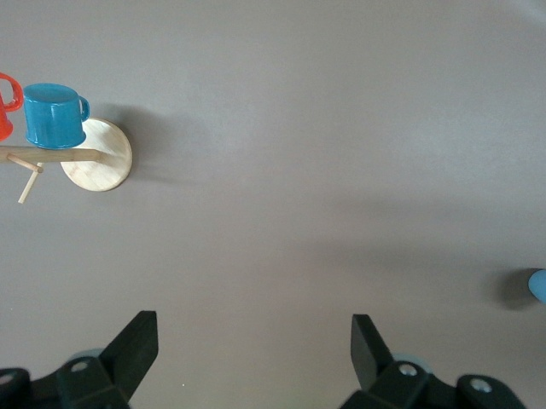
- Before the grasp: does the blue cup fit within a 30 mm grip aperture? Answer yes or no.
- no
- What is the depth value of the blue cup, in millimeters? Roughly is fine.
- about 431 mm
